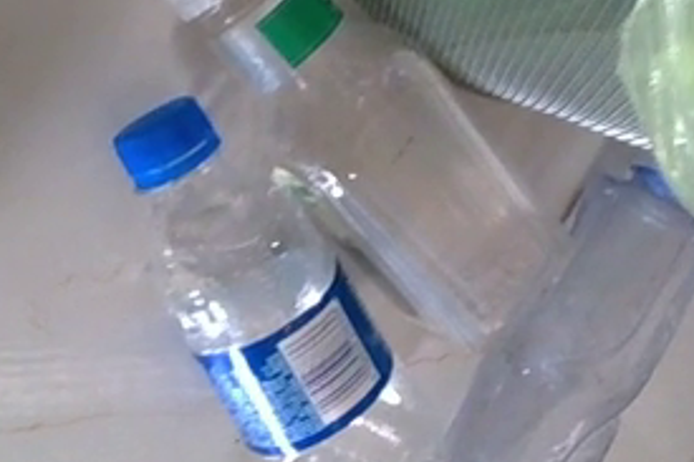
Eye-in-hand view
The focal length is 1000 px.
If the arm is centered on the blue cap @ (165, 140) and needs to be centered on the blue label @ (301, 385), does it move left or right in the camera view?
right

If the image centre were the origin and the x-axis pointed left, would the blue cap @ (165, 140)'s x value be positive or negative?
positive

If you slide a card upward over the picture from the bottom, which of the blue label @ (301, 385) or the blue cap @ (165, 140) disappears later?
the blue cap

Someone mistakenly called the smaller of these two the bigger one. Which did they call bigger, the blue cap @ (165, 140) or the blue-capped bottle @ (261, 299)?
the blue cap

